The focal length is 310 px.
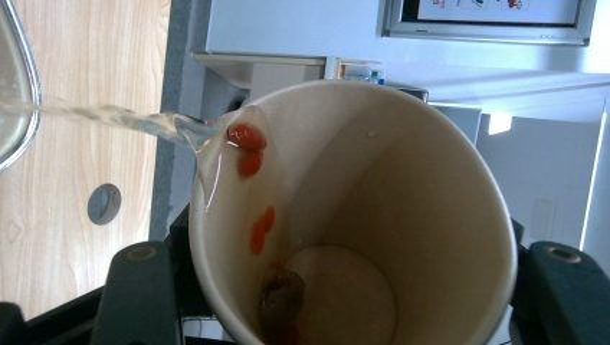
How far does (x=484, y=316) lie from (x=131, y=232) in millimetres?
447

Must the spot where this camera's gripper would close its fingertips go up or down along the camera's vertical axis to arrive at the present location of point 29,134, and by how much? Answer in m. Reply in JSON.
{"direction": "up", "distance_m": 0.027}

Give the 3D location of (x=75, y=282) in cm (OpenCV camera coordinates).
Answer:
(-25.1, 12.0, 34.0)

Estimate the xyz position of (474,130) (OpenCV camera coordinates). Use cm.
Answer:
(111.2, -28.3, 202.5)

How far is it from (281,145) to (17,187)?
0.963 ft

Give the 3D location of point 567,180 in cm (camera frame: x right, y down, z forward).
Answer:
(163.9, 4.3, 192.0)

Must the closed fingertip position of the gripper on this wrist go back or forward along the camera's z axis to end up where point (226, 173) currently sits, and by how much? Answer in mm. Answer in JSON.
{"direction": "back", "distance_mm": 27}

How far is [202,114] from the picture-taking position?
1706mm

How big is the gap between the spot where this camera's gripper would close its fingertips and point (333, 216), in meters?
0.040

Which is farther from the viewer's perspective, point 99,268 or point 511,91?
point 511,91

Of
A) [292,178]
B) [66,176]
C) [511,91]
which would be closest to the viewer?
[292,178]

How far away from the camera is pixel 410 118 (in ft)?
0.313

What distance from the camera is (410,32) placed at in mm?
1350

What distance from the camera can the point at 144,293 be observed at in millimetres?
57

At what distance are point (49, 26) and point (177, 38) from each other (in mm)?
1278

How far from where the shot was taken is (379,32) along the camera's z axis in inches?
54.11

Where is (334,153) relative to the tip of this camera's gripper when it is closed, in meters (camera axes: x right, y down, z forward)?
(0.003, -0.016, 0.008)

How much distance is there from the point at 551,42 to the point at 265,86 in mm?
1211

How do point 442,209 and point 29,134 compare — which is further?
point 29,134

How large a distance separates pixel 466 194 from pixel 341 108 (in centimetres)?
4.6

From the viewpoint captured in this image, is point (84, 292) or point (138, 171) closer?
point (84, 292)

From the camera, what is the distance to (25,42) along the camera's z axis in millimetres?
145

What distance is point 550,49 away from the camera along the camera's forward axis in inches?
49.18

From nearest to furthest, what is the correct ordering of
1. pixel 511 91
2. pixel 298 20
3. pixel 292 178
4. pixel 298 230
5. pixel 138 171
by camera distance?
pixel 292 178, pixel 298 230, pixel 138 171, pixel 298 20, pixel 511 91

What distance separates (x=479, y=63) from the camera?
4.289 feet

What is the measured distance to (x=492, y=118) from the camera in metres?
1.997

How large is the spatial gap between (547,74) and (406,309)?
1.591 m
